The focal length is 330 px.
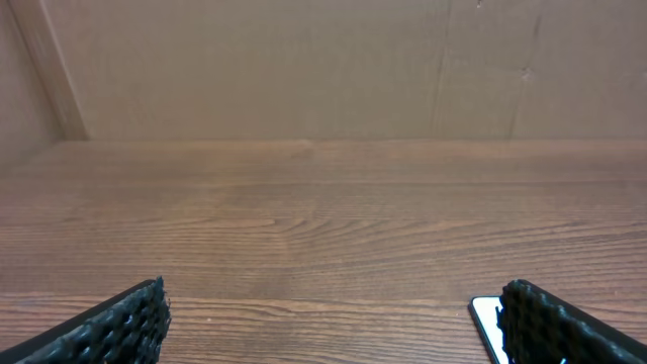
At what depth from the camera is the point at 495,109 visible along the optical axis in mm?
584

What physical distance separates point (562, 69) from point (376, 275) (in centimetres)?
50.4

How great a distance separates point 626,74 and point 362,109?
445 millimetres

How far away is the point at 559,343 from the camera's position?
6.4cm

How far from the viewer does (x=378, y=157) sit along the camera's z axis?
55.0 cm

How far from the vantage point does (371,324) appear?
0.893ft

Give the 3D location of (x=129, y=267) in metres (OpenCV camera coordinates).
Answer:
(-0.201, 0.087, 0.336)

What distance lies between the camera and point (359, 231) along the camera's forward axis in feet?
1.248

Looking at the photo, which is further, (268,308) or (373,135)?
(373,135)

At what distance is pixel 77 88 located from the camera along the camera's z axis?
0.593 m

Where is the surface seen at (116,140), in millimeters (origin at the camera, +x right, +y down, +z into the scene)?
(-409, -84, 639)

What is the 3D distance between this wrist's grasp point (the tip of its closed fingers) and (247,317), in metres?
0.212

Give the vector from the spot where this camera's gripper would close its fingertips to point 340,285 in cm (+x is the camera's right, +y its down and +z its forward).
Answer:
(1.5, 6.3, 21.4)

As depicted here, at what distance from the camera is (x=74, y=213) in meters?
0.424

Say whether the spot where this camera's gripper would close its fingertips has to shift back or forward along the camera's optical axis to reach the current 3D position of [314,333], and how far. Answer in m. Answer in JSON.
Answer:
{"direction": "forward", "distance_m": 0.170}

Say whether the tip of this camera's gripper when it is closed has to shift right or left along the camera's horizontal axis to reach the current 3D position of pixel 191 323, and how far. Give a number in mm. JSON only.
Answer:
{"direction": "left", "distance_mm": 112}

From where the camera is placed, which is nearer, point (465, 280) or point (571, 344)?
point (571, 344)

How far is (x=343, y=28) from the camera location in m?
0.531

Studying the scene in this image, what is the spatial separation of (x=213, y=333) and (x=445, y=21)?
539 millimetres

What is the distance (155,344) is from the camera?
91mm

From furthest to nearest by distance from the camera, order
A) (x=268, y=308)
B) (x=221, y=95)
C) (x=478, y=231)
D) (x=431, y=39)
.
(x=221, y=95) > (x=431, y=39) > (x=478, y=231) > (x=268, y=308)

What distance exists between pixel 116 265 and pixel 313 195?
0.787 ft

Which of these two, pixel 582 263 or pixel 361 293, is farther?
pixel 582 263

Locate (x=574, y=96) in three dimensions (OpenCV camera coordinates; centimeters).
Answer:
(43.7, -15.1, 56.8)

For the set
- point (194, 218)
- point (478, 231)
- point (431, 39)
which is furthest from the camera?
point (431, 39)

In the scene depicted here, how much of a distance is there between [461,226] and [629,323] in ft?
0.524

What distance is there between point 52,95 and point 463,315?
0.757 meters
